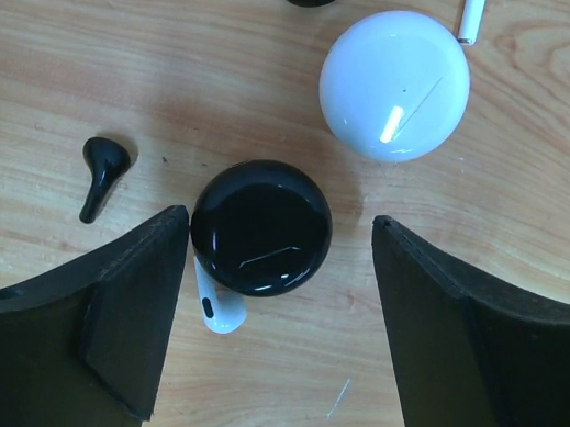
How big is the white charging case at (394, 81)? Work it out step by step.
Physical size ~ 4.8 cm
Edge pixels: (394, 11), (394, 160)
Apparent size = 160 - 11 = 149 px
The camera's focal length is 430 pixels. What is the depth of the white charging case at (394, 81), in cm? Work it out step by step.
Distance = focal length * physical size / apparent size = 430 * 4.8 / 149 = 13.9 cm
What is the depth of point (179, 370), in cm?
17.5
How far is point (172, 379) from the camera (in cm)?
17.6
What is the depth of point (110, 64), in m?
0.146
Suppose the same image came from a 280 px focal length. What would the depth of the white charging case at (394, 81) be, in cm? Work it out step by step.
Distance = focal length * physical size / apparent size = 280 * 4.8 / 149 = 9.0 cm
